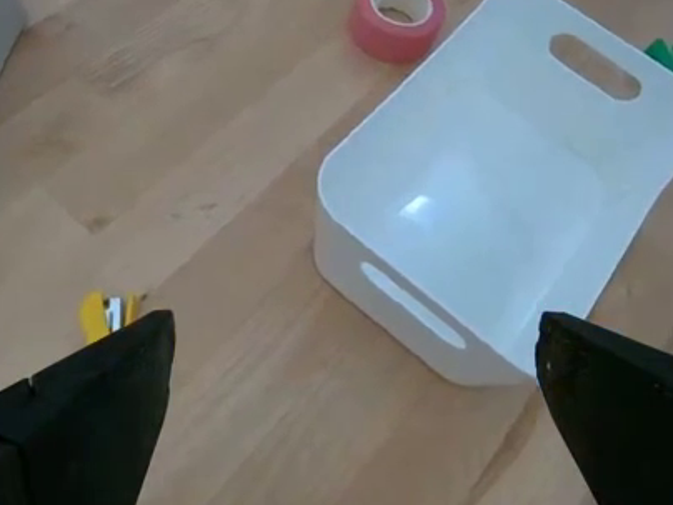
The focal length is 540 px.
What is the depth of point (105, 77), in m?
0.337
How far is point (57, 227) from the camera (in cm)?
29.4
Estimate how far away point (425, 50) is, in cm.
37.0
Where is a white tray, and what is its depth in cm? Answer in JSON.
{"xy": [493, 180], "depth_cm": 33.9}
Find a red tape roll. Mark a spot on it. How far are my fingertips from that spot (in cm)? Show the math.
Where the fingertips would meet: pixel (350, 328), depth ≈ 11.0 cm
Red tape roll: pixel (393, 39), depth ≈ 35.4 cm
Ahead = object depth - fingertip depth = 35.4 - 11.0 = 24.4 cm
Right of the fingertips ≈ 5.1 cm
Down from the fingertips ≈ -14.7 cm
Distance = √(ahead² + right² + down²) = √(24.4² + 5.1² + (-14.7)²) = 28.9 cm
